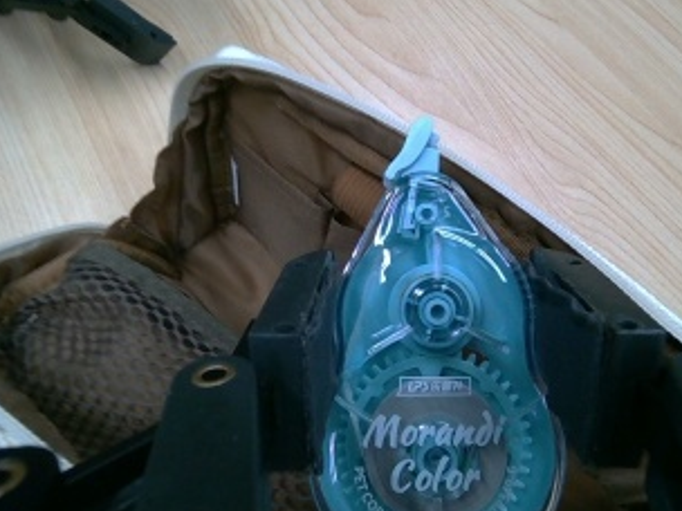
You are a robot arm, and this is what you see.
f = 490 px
Tell me how far into the scene the open pouch located at (x=59, y=263) sits, measured from the camera. Report lengths in centimetres. Just the number.
16.1

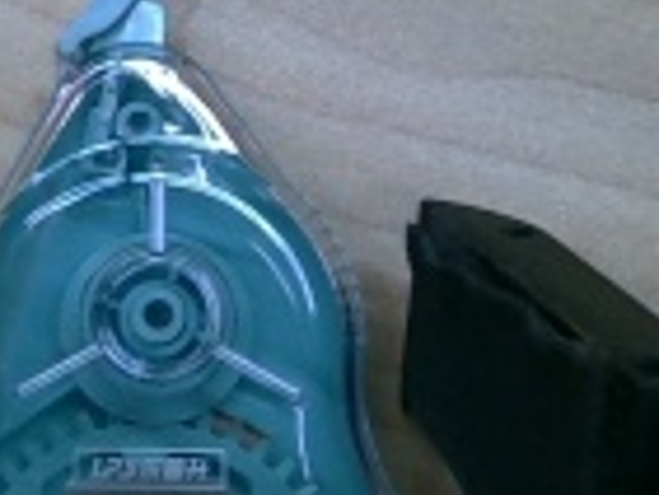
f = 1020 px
Tell me how far into the scene point (x=315, y=413) sits, measured from the camera. Report lengths in centimetres. Just the number.
9.8

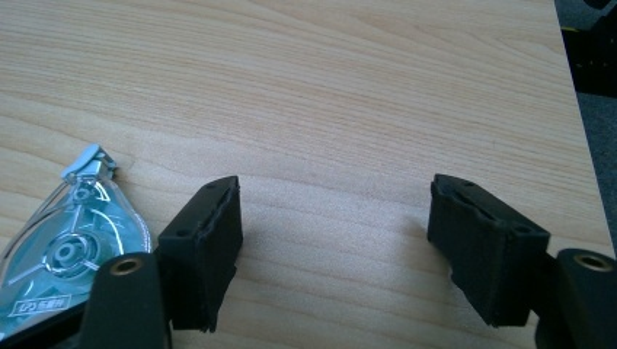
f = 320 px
Tell me how far into the scene point (x=15, y=170) sits, measured from the camera. Report lengths in centimetres. Just the number.
12.1

